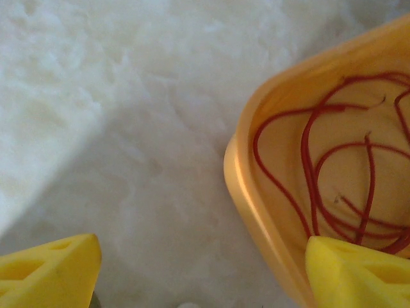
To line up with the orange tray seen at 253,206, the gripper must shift right.
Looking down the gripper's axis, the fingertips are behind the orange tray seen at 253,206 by 0.03 m.
